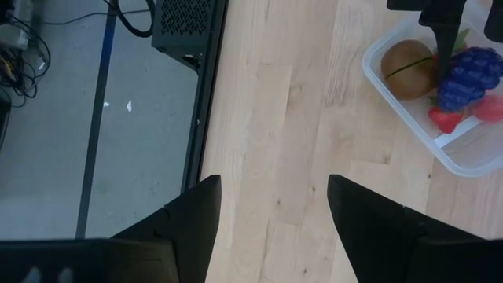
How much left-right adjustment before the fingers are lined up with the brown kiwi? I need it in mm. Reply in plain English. Lining my fingers up with the brown kiwi takes a sideways move of 160 millimeters to the right.
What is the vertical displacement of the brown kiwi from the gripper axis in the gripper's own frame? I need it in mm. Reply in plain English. Measured in the wrist cam image, the brown kiwi's vertical distance from the end effector's aim line is 24 millimeters up.
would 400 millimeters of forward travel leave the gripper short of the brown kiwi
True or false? False
